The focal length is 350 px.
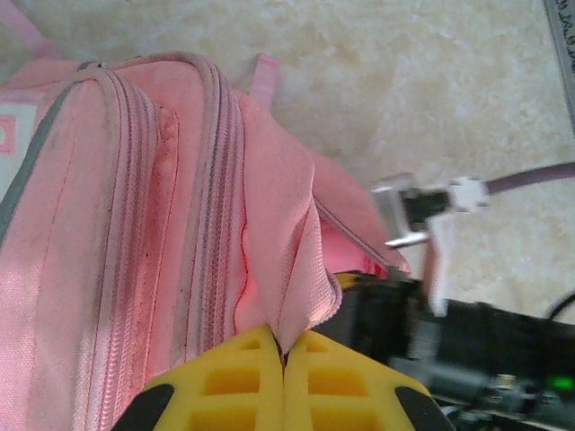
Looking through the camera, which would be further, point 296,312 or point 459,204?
point 459,204

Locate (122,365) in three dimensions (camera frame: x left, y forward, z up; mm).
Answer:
(48, 107, -45)

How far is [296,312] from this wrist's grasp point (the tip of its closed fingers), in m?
0.016

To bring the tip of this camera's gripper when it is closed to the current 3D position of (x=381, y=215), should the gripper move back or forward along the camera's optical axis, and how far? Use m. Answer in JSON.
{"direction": "forward", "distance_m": 0.105}

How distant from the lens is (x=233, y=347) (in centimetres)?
7.9

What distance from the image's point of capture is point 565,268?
1.709 feet

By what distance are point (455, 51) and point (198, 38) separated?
0.353m

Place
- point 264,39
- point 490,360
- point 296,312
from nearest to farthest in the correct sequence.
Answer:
point 296,312 → point 490,360 → point 264,39

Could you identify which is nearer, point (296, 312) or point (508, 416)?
point (296, 312)

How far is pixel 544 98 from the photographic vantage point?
0.523 meters

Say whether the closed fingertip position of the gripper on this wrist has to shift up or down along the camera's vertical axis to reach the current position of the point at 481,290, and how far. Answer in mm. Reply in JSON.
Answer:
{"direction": "down", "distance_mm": 66}

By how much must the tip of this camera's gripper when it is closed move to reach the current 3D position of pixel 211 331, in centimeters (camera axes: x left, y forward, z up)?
(2.2, 1.4, 0.0)

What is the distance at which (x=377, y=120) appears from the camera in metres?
0.462

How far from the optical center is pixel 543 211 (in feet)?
1.690

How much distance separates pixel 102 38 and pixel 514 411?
0.485 metres

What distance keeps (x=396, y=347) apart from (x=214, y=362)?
13.5 cm

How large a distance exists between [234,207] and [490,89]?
21.02 inches

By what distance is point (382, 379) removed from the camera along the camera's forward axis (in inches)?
2.60

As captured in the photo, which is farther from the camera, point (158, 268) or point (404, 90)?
point (404, 90)

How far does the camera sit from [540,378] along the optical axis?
0.164m

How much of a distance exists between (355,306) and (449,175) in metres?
0.364

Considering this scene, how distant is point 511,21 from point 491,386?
560mm

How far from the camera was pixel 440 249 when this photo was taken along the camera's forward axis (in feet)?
0.600

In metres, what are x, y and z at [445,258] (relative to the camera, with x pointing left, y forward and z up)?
(-0.085, 0.183, -0.021)

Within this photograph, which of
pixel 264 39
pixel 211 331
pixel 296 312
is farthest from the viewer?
pixel 264 39

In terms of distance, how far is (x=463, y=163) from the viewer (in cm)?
48.8

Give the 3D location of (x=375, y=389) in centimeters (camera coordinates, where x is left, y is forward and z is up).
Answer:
(-1.7, 6.3, -3.1)
